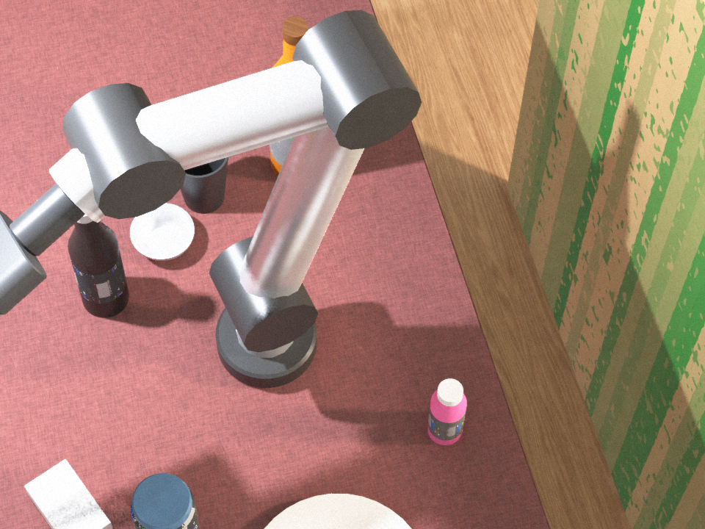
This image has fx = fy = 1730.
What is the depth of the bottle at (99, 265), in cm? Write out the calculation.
Physical span ≈ 5.8 cm
Edges: (74, 271), (121, 260)
Apparent span = √((121 - 74)² + (271 - 260)²) = 48 px
Depth = focal length · physical span / apparent span = 1730 · 5.8 / 48 = 209.0 cm
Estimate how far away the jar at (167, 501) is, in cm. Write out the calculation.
Physical span ≈ 7.0 cm
Edges: (131, 501), (194, 501)
Apparent span = 194 - 131 = 63 px
Depth = focal length · physical span / apparent span = 1730 · 7.0 / 63 = 192.2 cm
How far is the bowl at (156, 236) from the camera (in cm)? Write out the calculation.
Physical span ≈ 8.0 cm
Edges: (135, 247), (191, 220)
Apparent span = √((191 - 135)² + (247 - 220)²) = 62 px
Depth = focal length · physical span / apparent span = 1730 · 8.0 / 62 = 223.2 cm
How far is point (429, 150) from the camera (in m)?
3.398
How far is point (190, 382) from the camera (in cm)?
215.6
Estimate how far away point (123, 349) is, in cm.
217.6
